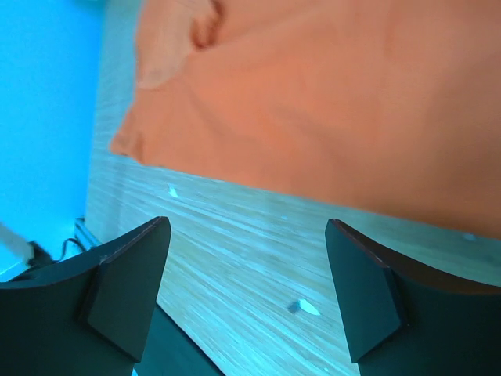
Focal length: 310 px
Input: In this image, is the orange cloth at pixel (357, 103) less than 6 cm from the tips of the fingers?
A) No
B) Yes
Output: A) No
